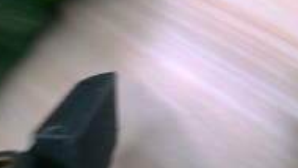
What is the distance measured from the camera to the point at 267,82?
11.8 centimetres

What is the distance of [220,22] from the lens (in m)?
0.13

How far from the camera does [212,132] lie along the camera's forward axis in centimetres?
11.3

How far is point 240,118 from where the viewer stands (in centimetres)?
11.4

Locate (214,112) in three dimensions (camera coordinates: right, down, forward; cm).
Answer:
(2.3, 1.0, 11.6)

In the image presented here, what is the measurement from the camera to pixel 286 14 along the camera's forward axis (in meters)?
0.13

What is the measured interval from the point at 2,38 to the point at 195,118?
73 millimetres

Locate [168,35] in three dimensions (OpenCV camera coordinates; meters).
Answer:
(0.008, -0.019, 0.133)

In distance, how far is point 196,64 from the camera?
125 mm

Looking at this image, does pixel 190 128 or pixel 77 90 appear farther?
pixel 190 128

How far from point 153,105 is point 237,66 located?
0.03 meters

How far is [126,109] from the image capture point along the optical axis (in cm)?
12.1

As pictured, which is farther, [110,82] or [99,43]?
[99,43]

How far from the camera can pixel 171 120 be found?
0.385ft

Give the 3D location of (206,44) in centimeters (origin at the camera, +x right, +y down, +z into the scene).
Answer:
(2.2, -1.5, 12.9)

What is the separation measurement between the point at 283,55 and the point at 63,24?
8.8 cm

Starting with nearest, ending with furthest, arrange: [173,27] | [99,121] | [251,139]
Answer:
[99,121], [251,139], [173,27]

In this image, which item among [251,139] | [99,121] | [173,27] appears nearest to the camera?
[99,121]

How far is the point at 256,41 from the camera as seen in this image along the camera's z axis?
12.6 centimetres

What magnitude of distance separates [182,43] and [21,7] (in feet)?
0.20

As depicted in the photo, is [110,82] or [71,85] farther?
[71,85]
